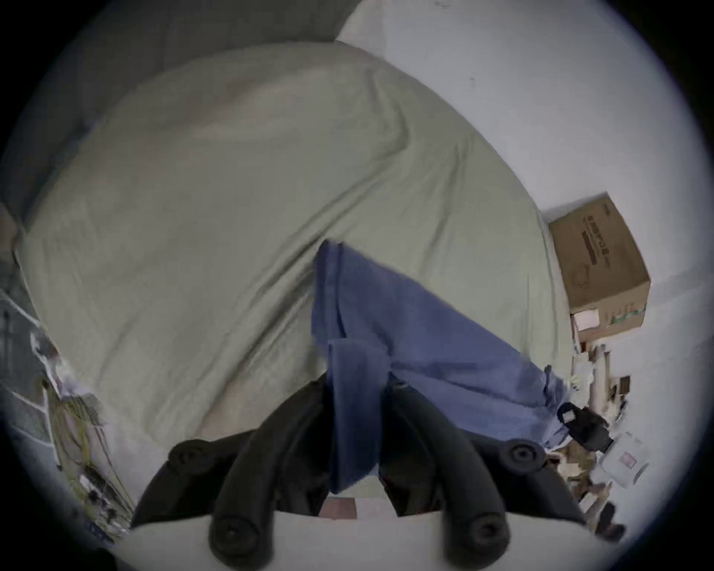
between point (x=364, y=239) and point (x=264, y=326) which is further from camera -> Point (x=364, y=239)
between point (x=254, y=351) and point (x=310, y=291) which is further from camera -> Point (x=310, y=291)
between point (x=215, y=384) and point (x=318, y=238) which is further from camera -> Point (x=318, y=238)
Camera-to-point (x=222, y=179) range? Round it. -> 13 centimeters
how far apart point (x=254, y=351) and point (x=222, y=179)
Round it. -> 13 centimeters
